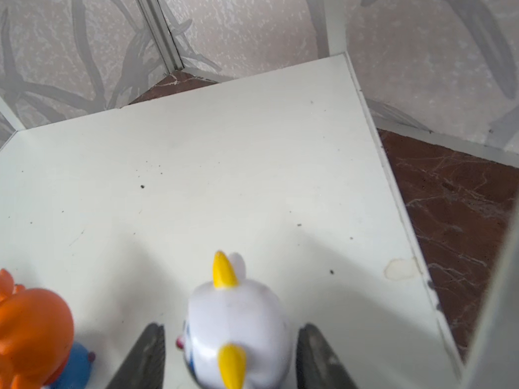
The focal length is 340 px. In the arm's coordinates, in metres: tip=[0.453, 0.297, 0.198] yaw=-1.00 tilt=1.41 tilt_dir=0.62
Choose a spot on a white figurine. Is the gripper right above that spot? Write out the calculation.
White figurine: at (238, 311)
Going straight down, the gripper lands at: (222, 338)
Gap right in the picture ≈ 0.010 m
Gap up in the picture ≈ -0.004 m
Picture right, in the arm's axes = (cos(yaw), sin(yaw)) = (cos(-1.00), sin(-1.00)) = (0.540, -0.841)
Picture up, in the arm's axes = (-sin(yaw), cos(yaw)) = (0.841, 0.540)
Move = gap right · picture right + gap up · picture up = 0.010 · (0.540, -0.841) + (-0.004) · (0.841, 0.540) = (0.002, -0.011) m
Goal = tip + move = (0.453, 0.297) + (0.002, -0.011) = (0.455, 0.286) m
Length of the move = √(0.002² + (-0.011)²) = 0.011 m
Lined up (within 0.02 m)? 0.011 < 0.02, so yes
